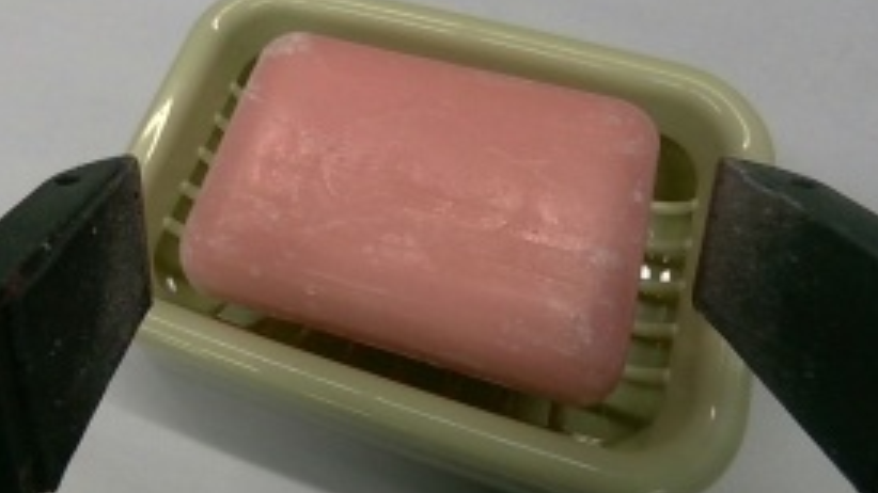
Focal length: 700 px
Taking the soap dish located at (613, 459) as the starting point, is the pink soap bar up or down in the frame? Up.
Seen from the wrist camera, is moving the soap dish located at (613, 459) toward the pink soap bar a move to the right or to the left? Left.
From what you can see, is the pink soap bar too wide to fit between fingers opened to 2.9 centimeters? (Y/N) Y.
